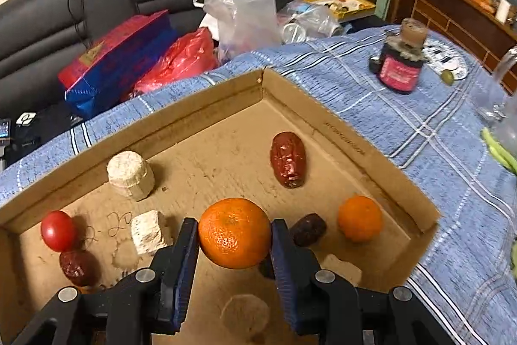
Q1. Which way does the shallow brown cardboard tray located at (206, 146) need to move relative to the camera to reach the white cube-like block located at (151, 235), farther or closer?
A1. closer

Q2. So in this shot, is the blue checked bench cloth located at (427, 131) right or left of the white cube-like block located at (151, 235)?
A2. right

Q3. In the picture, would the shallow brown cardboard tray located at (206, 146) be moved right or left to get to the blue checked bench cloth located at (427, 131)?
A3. right

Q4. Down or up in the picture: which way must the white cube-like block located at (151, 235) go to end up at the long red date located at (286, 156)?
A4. up

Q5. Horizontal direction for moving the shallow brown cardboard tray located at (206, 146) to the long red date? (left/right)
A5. right

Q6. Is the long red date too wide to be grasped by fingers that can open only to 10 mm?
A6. Yes

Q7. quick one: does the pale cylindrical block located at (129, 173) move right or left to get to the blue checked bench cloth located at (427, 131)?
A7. right

